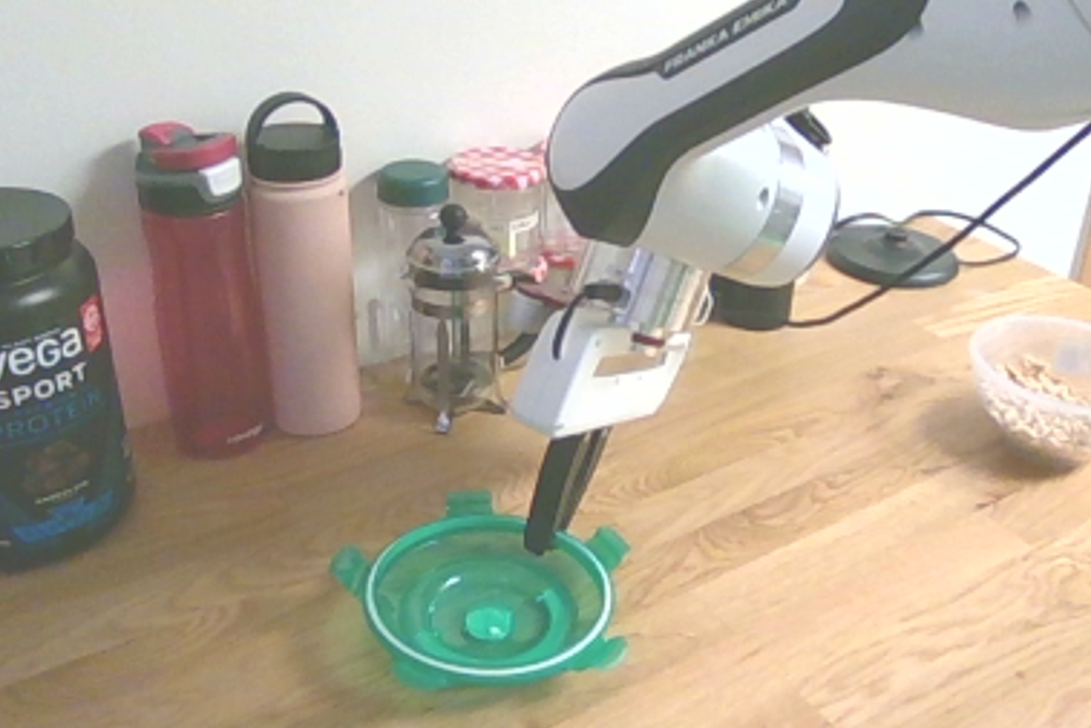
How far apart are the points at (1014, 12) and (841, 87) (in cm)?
8.4
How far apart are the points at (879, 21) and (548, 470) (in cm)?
40.0
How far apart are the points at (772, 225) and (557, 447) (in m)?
0.226
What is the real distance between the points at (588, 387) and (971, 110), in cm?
30.4
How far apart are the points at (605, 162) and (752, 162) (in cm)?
8.8
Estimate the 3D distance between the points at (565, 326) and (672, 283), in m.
0.088
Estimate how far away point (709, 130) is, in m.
0.569
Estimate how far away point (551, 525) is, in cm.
77.6
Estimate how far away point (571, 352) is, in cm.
68.9
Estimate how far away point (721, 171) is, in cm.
62.6
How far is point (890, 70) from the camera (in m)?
0.513
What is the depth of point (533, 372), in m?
0.694
